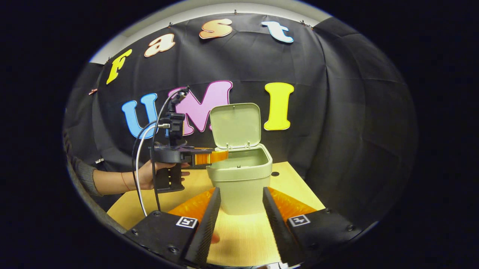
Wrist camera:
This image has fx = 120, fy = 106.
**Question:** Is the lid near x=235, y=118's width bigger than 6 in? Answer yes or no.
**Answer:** yes

